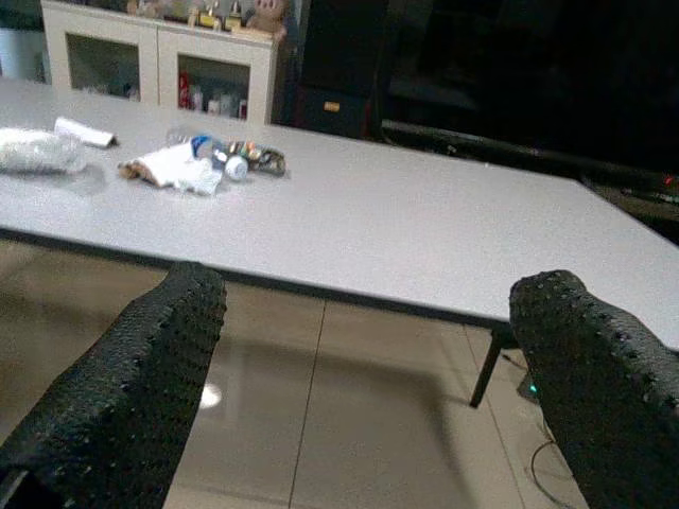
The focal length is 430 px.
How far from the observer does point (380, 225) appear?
21.86 inches

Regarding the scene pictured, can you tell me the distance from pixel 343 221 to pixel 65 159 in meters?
0.347

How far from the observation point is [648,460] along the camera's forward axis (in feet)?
0.202

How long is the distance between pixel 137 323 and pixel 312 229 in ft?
1.446

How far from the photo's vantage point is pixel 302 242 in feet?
1.553

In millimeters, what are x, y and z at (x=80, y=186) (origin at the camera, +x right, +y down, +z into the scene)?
(-309, -76, 514)

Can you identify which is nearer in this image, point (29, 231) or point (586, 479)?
point (586, 479)

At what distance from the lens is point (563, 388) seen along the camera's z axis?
0.082m

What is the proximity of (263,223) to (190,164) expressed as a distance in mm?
153

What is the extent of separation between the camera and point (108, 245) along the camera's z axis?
0.399 metres

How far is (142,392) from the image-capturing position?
0.209 feet

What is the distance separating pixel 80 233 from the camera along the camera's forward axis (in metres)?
0.410

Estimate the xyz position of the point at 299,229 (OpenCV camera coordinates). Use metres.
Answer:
(-0.044, -0.023, 0.504)

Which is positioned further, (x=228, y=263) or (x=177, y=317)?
(x=228, y=263)

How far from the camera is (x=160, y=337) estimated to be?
0.071m

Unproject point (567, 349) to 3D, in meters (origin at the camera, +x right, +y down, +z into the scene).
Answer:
(0.044, 0.019, 0.081)

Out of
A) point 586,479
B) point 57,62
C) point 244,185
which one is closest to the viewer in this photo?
point 586,479

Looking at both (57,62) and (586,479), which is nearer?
(586,479)

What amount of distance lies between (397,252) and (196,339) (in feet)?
1.357

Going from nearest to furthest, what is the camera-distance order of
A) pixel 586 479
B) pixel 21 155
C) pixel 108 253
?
pixel 586 479
pixel 108 253
pixel 21 155

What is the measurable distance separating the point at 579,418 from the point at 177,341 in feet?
0.241

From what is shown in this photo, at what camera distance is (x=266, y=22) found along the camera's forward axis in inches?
60.06

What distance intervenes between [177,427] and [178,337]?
0.052ft
